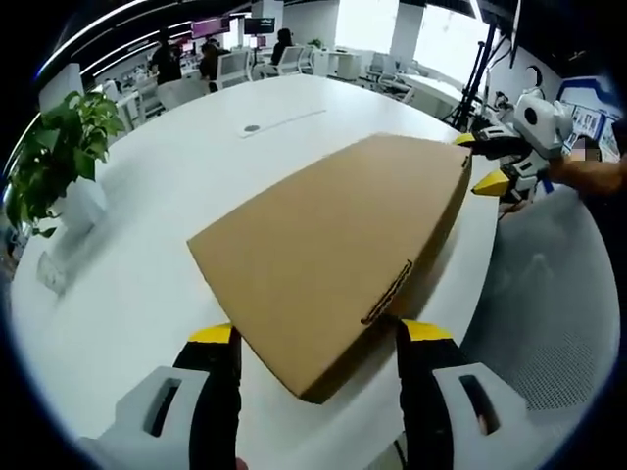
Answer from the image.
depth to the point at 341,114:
557 millimetres.
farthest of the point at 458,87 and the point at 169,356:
The point at 458,87.
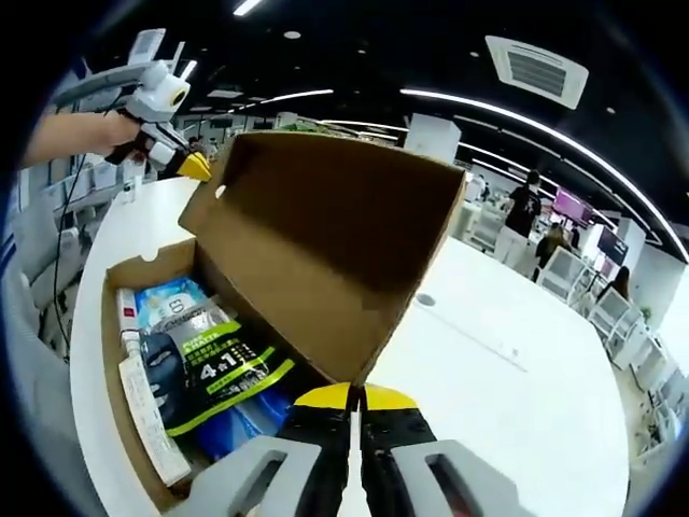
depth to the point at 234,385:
137 millimetres.
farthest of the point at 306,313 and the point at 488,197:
The point at 488,197.
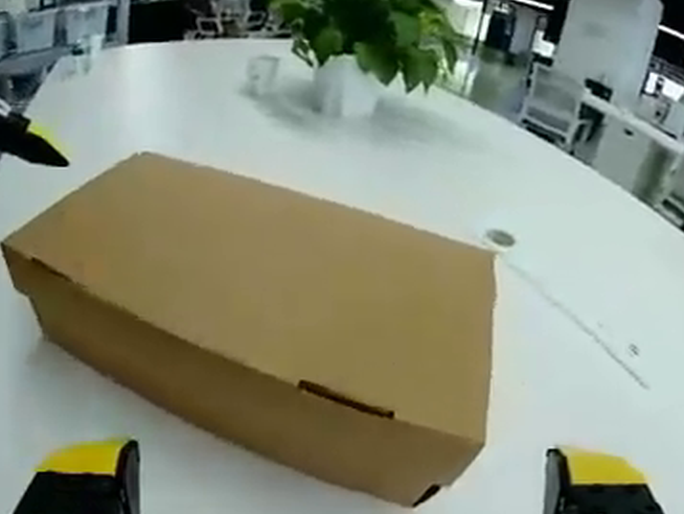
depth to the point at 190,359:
178 millimetres.
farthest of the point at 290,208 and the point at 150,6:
The point at 150,6.
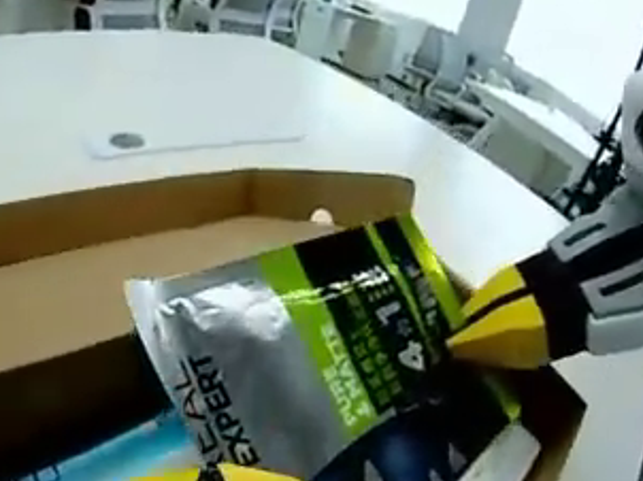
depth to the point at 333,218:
321 millimetres.
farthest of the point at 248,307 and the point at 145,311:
The point at 248,307.
